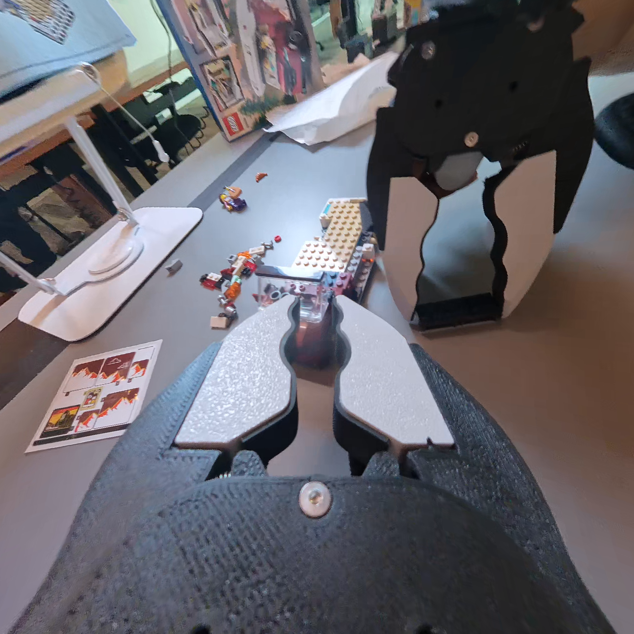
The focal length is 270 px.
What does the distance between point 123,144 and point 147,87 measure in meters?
0.330

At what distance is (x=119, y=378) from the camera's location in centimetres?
23.4

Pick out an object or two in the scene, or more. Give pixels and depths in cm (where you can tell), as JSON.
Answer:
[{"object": "sticker sheet", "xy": [99, 394], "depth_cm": 22.9}, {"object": "toy box", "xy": [246, 68], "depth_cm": 45.9}, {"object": "brick build", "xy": [342, 233], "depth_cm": 24.2}, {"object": "plate", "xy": [456, 314], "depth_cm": 17.6}, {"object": "clear windscreen", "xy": [291, 288]}]

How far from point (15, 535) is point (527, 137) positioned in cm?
38.1

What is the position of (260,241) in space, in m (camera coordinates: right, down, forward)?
(-0.064, -0.085, 0.301)

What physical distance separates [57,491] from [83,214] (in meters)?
2.689

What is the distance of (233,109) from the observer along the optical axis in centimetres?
48.7

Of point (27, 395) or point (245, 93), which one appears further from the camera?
point (245, 93)

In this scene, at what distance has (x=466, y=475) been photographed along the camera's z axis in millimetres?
57

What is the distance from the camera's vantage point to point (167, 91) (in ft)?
5.309

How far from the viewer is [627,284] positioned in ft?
0.559

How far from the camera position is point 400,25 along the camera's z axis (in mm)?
849

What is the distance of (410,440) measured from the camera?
0.064m

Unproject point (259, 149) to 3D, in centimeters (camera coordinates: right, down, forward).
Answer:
(-9.9, -28.8, 45.8)

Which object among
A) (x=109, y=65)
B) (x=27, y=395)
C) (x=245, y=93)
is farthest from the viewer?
(x=245, y=93)

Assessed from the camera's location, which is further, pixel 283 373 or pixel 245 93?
pixel 245 93

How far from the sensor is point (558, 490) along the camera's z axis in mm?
124

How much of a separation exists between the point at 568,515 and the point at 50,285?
19.12 inches
